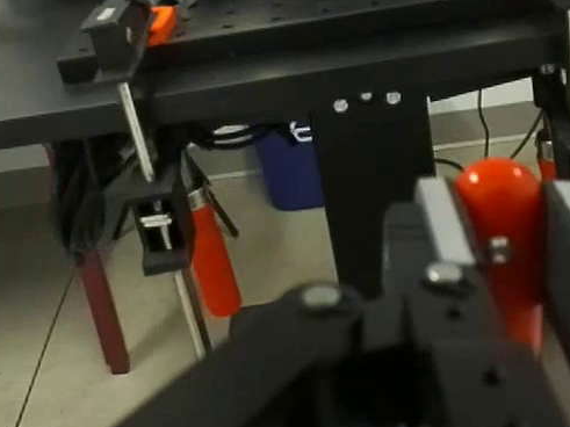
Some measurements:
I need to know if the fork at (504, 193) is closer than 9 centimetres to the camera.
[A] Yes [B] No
B
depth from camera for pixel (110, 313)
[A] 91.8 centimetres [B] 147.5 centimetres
B
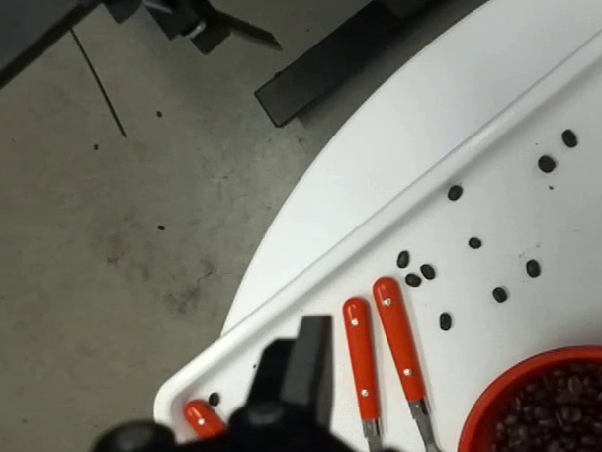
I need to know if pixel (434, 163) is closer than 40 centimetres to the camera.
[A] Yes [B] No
B
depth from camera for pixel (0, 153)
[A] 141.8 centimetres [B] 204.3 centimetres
A
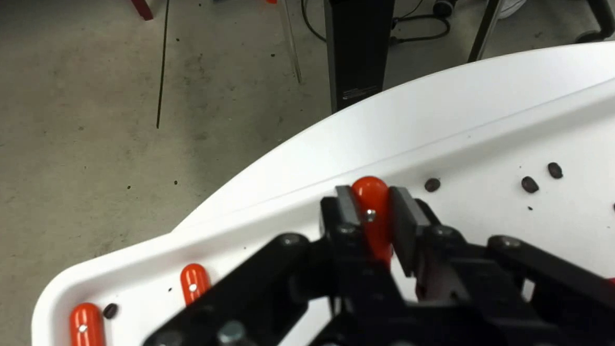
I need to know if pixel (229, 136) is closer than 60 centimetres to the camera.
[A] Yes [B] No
B
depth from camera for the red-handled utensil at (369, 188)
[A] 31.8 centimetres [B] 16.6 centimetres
B
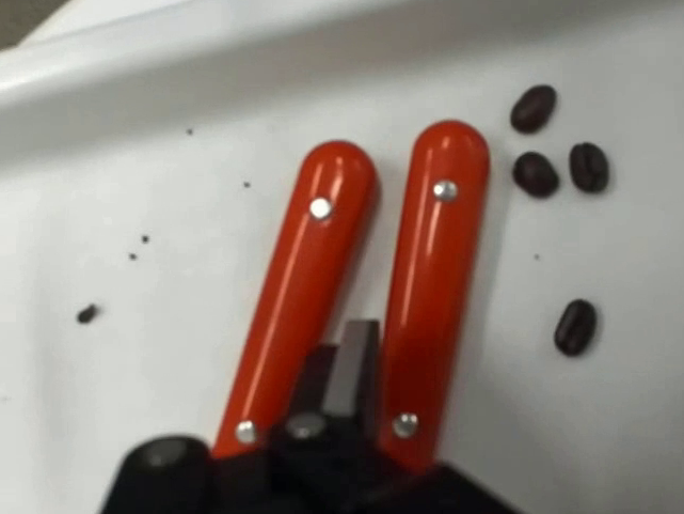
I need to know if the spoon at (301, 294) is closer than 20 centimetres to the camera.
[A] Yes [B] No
A
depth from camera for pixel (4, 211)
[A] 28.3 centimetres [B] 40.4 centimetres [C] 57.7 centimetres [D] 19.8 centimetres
D
